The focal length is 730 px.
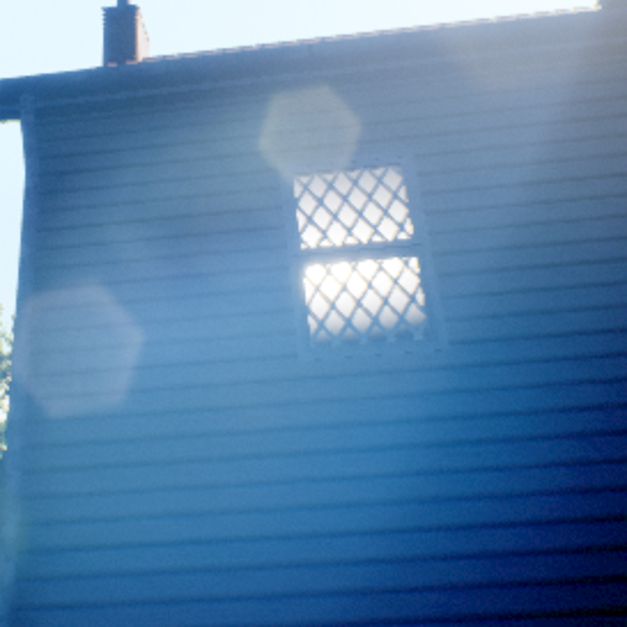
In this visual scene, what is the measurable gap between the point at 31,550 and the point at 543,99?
5.01m

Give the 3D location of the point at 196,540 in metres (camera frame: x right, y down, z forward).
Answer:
(-0.79, 1.44, 4.88)

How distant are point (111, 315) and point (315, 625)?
245 cm

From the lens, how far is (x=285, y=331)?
532 cm

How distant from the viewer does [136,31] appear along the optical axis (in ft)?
38.5

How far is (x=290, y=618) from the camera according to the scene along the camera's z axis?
187 inches

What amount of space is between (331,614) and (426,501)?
0.90 metres

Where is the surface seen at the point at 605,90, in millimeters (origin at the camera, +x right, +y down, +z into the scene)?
(2240, -1777, 5975)

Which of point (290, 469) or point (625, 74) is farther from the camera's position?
point (625, 74)

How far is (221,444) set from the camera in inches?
200

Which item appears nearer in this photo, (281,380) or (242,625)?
(242,625)

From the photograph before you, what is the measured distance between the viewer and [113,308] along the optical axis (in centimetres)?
535

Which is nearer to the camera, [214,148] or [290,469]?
[290,469]

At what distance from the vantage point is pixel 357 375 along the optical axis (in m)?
5.23

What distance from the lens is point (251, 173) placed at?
18.8 ft

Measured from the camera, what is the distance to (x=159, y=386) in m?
5.18

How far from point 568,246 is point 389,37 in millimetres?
2033

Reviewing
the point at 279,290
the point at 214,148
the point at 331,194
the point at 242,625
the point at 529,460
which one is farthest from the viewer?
the point at 331,194

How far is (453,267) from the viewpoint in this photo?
18.0ft

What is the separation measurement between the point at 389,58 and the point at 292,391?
8.80ft

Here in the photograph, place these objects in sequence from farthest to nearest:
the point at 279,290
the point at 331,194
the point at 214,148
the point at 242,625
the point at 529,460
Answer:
the point at 331,194, the point at 214,148, the point at 279,290, the point at 529,460, the point at 242,625

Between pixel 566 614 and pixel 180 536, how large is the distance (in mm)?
2343

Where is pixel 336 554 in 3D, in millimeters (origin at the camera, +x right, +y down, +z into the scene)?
(102, 1478, 4880)
